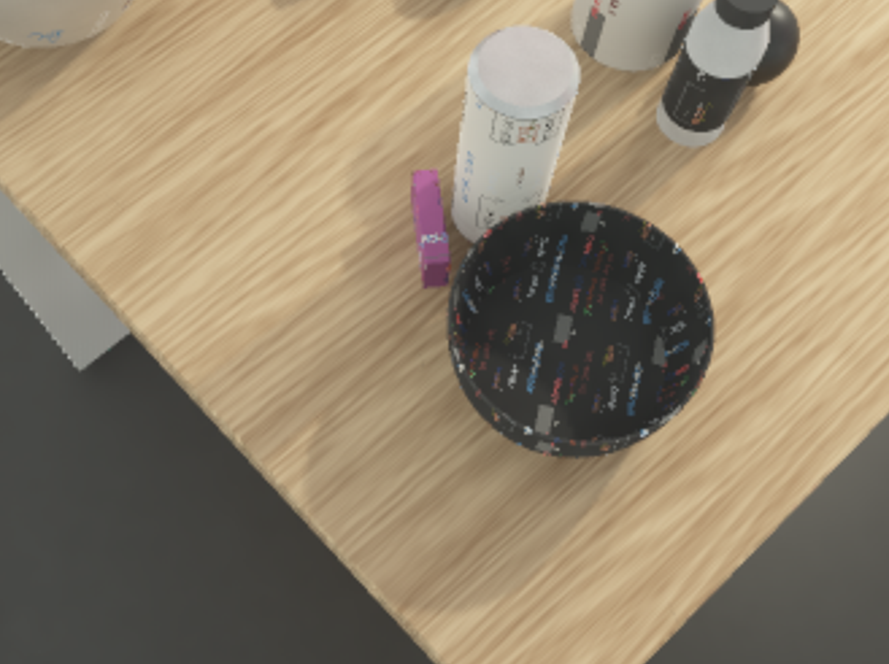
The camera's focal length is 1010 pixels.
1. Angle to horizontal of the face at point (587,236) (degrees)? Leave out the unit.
79
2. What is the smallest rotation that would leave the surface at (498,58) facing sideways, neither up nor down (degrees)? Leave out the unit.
89
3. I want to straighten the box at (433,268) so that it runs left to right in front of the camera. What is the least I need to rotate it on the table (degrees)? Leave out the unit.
82
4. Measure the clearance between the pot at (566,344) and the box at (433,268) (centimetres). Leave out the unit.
1.2
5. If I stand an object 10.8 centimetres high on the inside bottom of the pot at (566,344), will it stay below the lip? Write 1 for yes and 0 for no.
0
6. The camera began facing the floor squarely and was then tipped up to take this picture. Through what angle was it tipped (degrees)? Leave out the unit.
24
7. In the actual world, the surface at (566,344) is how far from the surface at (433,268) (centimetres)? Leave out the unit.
8.6
